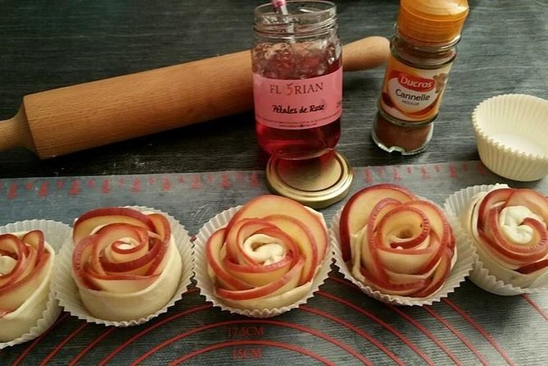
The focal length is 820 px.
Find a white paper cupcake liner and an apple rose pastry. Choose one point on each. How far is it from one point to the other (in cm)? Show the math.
White paper cupcake liner: at (413, 301), depth ≈ 49.1 cm
Apple rose pastry: at (267, 253), depth ≈ 48.4 cm
Difference in the image plane ≈ 9.2 cm
Depth difference = 49.1 - 48.4 = 0.7 cm
Straight-line distance = sqrt(difference in the image plane^2 + depth difference^2) = sqrt(9.2^2 + 0.7^2) = 9.2 cm
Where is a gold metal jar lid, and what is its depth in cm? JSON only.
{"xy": [310, 179], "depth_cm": 59.0}
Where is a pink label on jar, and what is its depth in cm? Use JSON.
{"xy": [298, 101], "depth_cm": 54.0}
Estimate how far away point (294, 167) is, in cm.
60.1
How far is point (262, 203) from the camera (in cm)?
50.8
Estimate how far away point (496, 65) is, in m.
0.723
